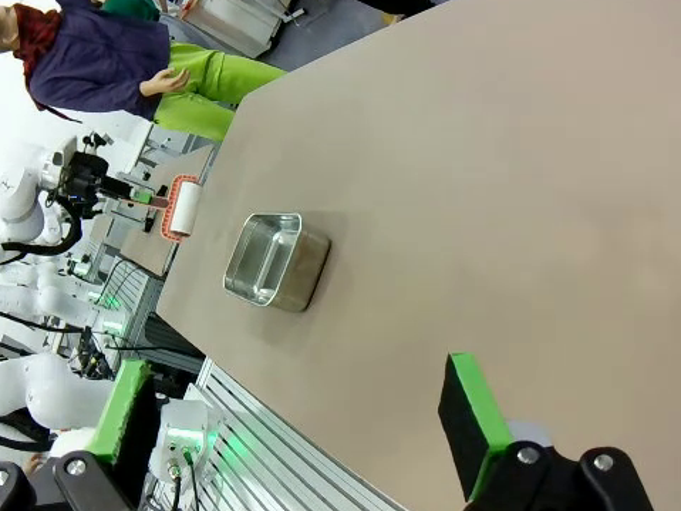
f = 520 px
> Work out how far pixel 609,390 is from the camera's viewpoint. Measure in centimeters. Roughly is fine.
From the lens, pixel 609,390 is about 32 cm away.
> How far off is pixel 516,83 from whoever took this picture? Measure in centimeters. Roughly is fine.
Judging by eye, pixel 516,83 is 50 cm from the camera.
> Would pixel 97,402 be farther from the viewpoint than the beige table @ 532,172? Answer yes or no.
Yes
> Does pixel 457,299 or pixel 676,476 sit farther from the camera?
From the camera's viewpoint, the farther of pixel 457,299 and pixel 676,476 is pixel 457,299.
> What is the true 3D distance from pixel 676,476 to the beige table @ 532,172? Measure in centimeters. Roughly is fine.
As the crow flies, pixel 676,476 to the beige table @ 532,172 is 29 cm.
